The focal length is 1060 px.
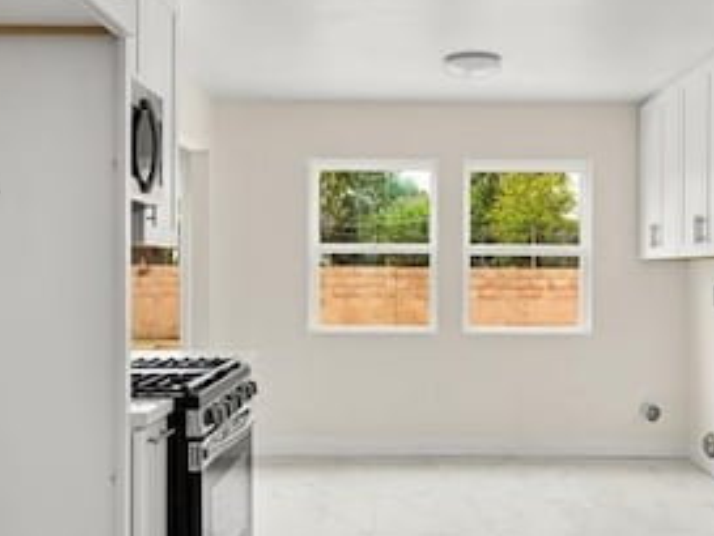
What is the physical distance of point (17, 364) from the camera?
2473 millimetres

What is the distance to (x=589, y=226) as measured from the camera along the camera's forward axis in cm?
698

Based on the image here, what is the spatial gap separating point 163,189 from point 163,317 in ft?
9.36

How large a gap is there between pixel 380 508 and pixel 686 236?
88.9 inches

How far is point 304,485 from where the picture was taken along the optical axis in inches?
241

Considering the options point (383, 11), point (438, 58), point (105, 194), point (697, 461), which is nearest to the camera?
point (105, 194)

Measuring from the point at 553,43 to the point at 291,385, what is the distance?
117 inches

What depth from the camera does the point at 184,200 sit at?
688 cm

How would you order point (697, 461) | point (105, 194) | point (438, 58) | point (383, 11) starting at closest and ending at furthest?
point (105, 194) → point (383, 11) → point (438, 58) → point (697, 461)

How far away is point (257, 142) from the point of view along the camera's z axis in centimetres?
699

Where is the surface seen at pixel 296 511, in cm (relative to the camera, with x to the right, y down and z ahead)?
(-30, 125, 547)

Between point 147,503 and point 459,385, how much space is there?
4.42m

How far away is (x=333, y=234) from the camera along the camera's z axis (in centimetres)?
706

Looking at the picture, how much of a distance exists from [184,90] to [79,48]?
139 inches

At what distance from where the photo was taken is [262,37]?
16.9ft

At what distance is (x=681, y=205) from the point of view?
19.5 feet

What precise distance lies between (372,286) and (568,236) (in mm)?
1355

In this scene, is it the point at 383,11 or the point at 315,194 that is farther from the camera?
the point at 315,194

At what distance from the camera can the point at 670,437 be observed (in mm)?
6884

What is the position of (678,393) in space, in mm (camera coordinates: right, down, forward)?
(2131, 832, 6908)

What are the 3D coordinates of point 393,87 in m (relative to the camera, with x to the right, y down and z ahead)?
(0.23, -1.10, 6.45)

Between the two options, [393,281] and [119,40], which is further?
[393,281]

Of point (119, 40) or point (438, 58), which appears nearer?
point (119, 40)
